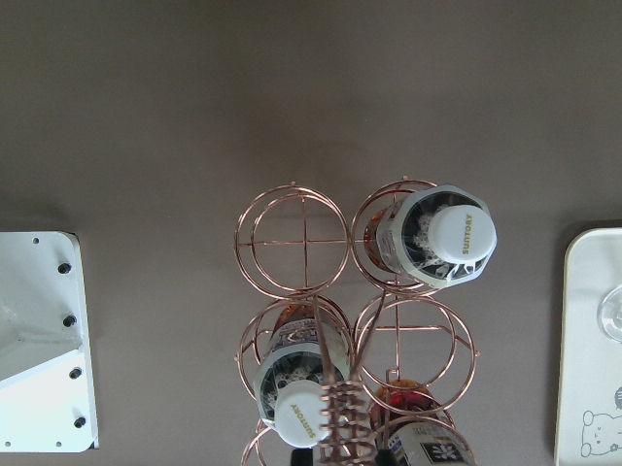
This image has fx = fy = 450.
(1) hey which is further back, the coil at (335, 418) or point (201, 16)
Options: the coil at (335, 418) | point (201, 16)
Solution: point (201, 16)
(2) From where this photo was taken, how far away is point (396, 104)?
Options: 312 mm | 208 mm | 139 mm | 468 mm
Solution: 468 mm
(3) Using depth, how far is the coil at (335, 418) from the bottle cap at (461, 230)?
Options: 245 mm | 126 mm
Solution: 126 mm
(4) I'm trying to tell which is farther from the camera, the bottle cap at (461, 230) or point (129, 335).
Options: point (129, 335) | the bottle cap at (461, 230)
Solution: point (129, 335)
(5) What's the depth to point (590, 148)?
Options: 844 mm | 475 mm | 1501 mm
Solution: 475 mm
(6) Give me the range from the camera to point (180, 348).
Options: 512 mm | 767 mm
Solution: 512 mm
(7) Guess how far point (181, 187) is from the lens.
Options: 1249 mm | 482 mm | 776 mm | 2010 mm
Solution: 482 mm
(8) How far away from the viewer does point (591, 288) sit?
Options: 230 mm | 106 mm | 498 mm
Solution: 498 mm
